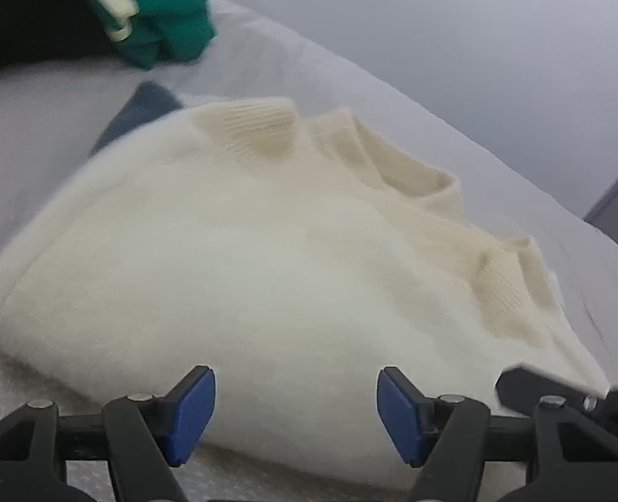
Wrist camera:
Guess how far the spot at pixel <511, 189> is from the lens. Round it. approx. 77 cm
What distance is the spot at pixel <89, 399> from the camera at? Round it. approx. 18 cm
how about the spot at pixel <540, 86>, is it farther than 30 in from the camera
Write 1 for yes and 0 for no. 1
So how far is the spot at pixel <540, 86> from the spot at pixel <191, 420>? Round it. approx. 177 cm
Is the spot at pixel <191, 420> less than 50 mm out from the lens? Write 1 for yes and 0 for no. 0
